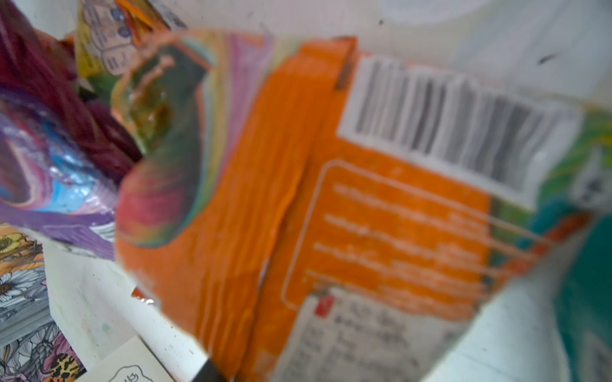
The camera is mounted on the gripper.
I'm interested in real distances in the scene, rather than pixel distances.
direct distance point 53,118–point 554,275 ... 15.6 centimeters
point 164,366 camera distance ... 26.4 centimeters
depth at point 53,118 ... 6.2 centimeters
